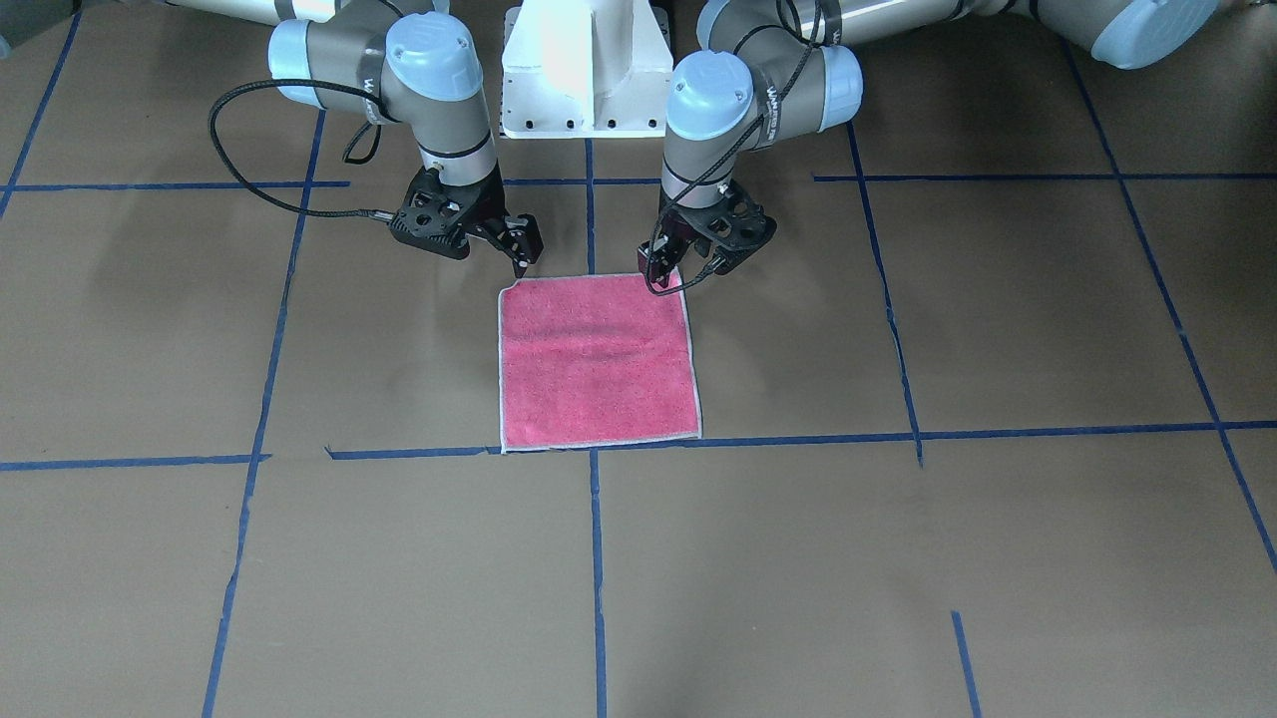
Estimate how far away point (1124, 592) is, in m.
0.787
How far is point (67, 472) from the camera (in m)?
0.794
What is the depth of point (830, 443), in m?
0.846
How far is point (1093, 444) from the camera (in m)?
0.863
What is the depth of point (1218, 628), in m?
0.781
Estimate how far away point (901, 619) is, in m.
0.761
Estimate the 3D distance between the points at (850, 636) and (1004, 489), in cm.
26.9
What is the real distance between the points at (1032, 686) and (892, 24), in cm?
74.7
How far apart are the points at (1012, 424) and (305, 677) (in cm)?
87.2
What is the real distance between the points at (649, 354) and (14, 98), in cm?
100.8
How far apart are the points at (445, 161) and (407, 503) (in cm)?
38.8
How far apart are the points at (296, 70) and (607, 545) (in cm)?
57.1
